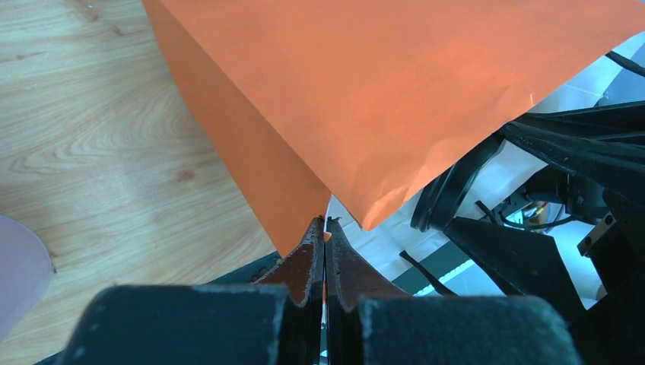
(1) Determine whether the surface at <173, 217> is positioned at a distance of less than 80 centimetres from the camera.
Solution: yep
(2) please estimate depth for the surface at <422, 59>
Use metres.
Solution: about 0.131 metres
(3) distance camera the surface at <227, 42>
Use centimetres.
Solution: about 14.7 centimetres
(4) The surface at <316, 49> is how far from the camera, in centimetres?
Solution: about 13.5 centimetres
